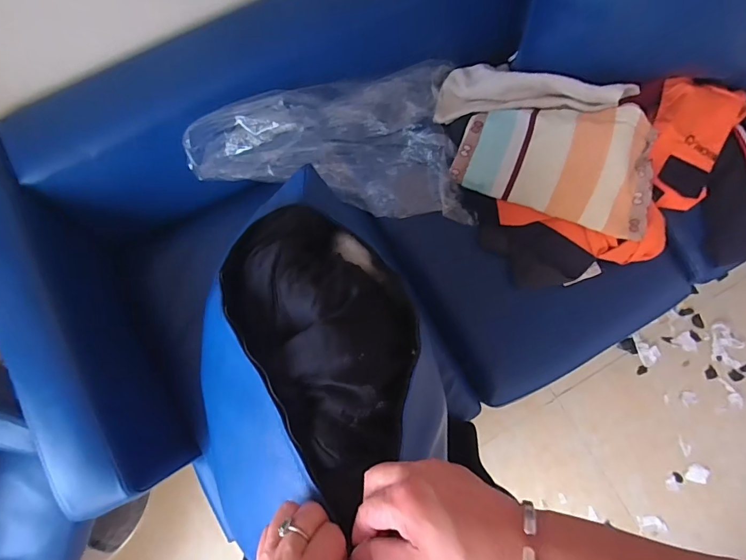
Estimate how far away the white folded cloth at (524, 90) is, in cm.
82.4
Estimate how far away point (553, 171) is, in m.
0.767
